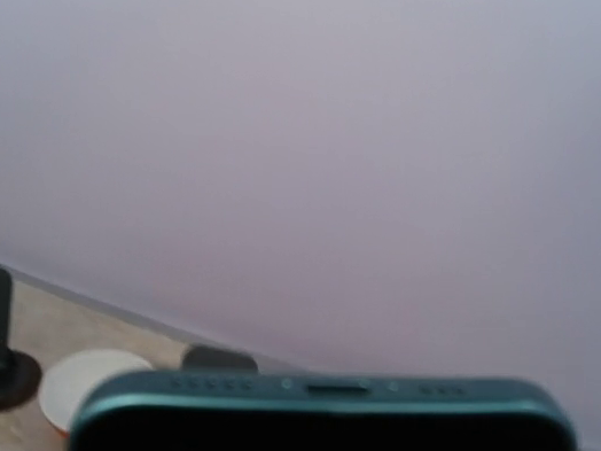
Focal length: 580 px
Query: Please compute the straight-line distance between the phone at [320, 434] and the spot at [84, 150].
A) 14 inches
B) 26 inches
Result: B) 26 inches
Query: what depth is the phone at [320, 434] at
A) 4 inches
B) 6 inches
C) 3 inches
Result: C) 3 inches
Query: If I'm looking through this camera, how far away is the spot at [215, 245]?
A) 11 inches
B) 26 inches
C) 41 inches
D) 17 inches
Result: B) 26 inches
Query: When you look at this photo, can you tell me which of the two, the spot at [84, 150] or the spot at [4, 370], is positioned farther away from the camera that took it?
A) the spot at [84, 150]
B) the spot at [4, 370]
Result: A) the spot at [84, 150]
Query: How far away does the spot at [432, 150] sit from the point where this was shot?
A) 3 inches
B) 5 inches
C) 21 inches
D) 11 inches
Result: C) 21 inches
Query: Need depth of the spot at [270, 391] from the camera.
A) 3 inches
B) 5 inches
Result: A) 3 inches
